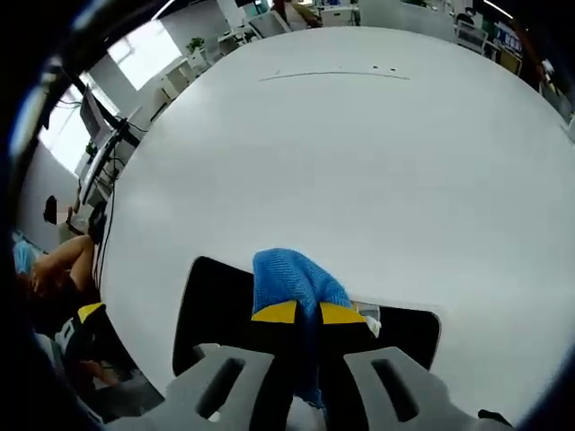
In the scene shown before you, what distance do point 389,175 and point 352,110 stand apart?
11.0 centimetres

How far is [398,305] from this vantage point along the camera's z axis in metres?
0.113

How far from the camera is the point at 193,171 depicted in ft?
0.770

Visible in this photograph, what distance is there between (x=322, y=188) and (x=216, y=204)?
0.116 meters

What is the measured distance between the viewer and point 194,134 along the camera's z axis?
0.284m

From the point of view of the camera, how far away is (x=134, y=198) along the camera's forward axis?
0.277 meters

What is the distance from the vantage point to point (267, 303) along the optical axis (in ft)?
0.359

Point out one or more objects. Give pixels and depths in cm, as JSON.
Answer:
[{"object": "bunched blue cleaning cloth", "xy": [288, 277], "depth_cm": 10.9}]

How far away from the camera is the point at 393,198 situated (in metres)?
0.149

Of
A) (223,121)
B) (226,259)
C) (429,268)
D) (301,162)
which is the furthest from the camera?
(223,121)

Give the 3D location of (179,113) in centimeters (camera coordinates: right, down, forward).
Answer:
(-31.8, -28.3, 38.2)

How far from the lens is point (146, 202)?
24.8 centimetres

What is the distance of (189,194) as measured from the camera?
21.8 cm

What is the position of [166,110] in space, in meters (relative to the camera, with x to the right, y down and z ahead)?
(-0.465, -0.384, 0.477)

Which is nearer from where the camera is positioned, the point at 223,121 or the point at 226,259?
the point at 226,259

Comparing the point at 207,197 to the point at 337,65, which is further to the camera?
the point at 337,65

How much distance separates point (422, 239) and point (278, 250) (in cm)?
11.5

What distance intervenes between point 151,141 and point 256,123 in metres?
0.386
